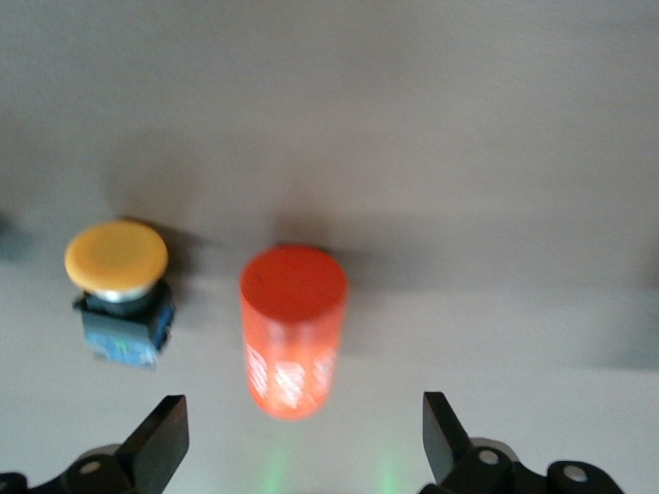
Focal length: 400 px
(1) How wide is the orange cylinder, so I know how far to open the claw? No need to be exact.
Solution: 4 centimetres
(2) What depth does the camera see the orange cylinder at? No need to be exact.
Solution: 17 centimetres
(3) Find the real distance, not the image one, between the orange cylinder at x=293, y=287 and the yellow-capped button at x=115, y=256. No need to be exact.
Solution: 8 centimetres
